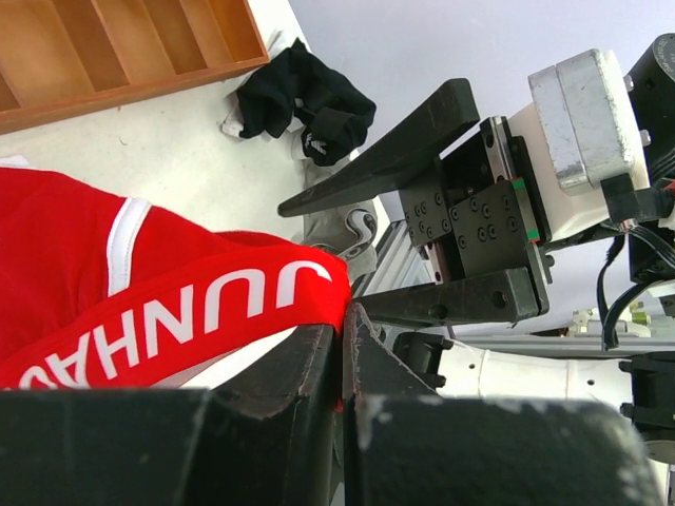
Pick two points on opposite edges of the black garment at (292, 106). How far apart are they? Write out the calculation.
Real size ≈ 13.6 cm
Edges: (253, 75), (350, 151)
Apparent size = √((350 − 253)² + (151 − 75)²) = 123 px
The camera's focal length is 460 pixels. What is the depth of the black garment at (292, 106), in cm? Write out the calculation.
Depth = focal length × real size / apparent size = 460 × 13.6 / 123 = 50.9 cm
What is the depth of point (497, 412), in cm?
3.2
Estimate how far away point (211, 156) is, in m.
0.471
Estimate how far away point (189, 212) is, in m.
0.443
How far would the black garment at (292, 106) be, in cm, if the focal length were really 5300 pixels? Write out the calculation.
Depth = focal length × real size / apparent size = 5300 × 13.6 / 123 = 586.0 cm
